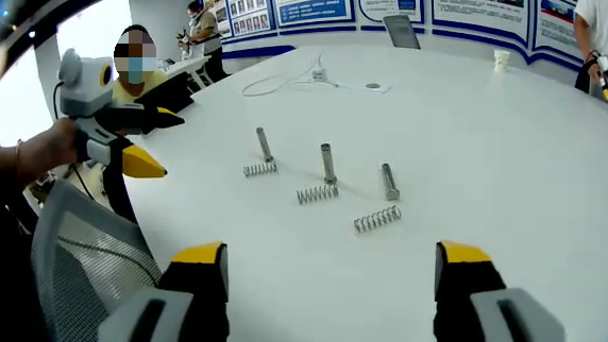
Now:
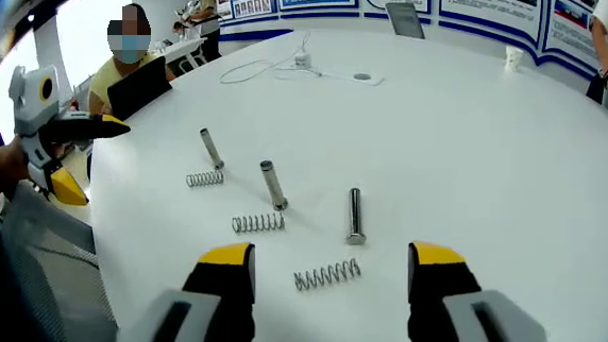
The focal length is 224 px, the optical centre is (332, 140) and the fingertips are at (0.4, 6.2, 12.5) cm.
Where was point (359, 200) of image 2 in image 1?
[390, 170]
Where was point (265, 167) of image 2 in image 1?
[324, 147]
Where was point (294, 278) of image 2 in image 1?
[354, 223]
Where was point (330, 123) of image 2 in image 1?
[355, 123]
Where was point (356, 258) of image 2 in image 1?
[396, 205]
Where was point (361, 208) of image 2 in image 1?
[393, 176]
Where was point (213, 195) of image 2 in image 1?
[271, 180]
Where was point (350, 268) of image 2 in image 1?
[393, 211]
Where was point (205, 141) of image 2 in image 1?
[260, 138]
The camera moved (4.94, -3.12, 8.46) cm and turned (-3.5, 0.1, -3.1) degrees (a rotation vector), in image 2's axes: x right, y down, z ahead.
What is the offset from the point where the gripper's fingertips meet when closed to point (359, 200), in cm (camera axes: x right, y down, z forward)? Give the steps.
Same point in image 1: (390, 170)
Lens distortion: small
Without the rotation = (390, 170) rotated by (3.5, -0.1, 3.1) degrees = (388, 159)
Disparity in y = 159 - 200 = -41 px
Pixels from centre = 159 - 140 = 19 px
Depth = (focal length × move down - pixels from centre × move ahead) / disparity = (224 × (-3.12) - 19 × 8.46) / (-41) = (-698.88 - 160.74) / (-41) = -859.62 / (-41) = 21.0 cm
Right of the camera ≈ 2.7 cm
Down from the camera ≈ 5.8 cm
Offset = (right, down, depth) - fingertips = (2.7, 5.8, 21.0) - (0.4, 6.2, 12.5) = (2.3, -0.4, 8.5) cm
Would the fingertips close on that exact spot? no
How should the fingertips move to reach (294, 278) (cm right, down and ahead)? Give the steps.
Same point in image 1: (354, 223)
Lens distortion: too large to triangulate
Depth ≈ 15.6 cm
Right of the camera ≈ -3.1 cm
Down from the camera ≈ 11.3 cm
Offset = (right, down, depth) - fingertips = (-3.1, 11.3, 15.6) - (0.4, 6.2, 12.5) = (-3.5, 5.1, 3.1) cm
Would the fingertips close on that exact spot? no
